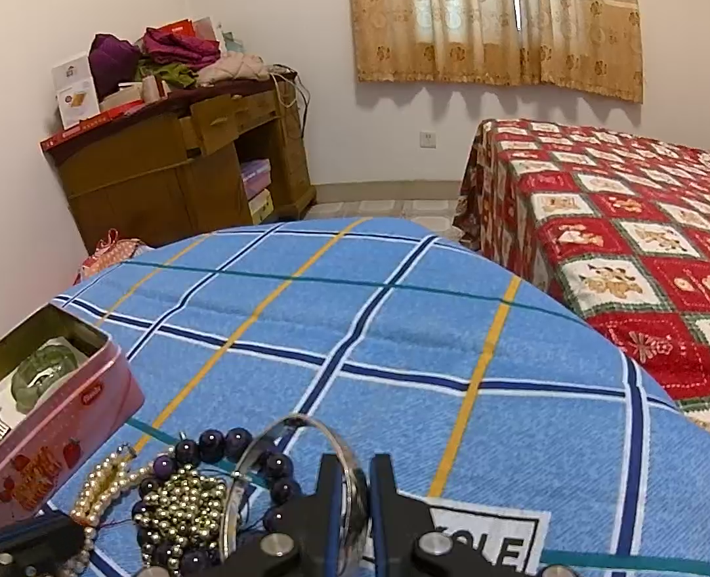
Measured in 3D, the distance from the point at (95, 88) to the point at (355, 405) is 1.49 meters.
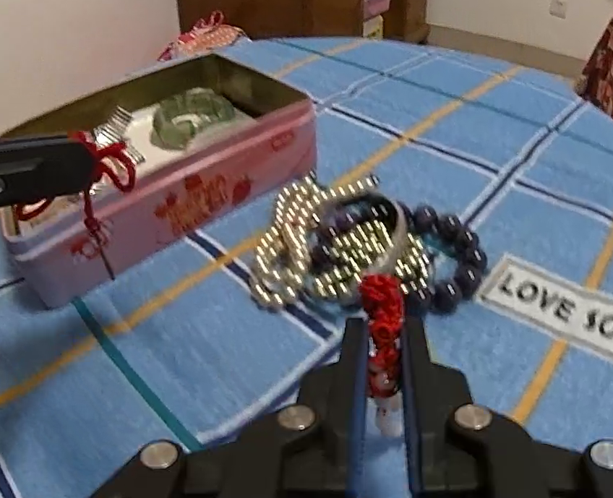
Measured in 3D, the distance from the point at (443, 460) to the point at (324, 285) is 0.13 meters.
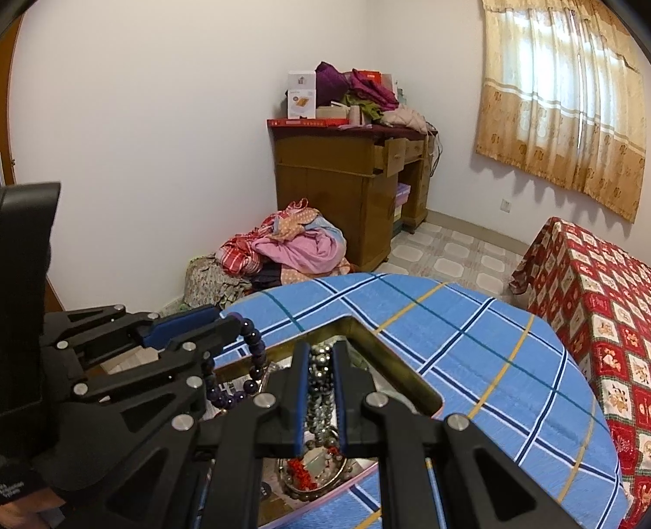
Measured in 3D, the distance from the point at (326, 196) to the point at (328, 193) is 0.02 meters.
